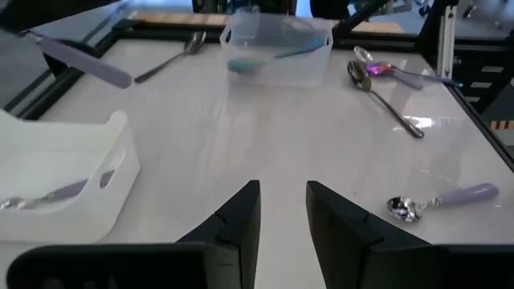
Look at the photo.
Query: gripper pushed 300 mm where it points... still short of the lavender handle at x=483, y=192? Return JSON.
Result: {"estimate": false}
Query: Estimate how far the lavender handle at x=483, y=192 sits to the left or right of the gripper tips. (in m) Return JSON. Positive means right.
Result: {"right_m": 0.277}
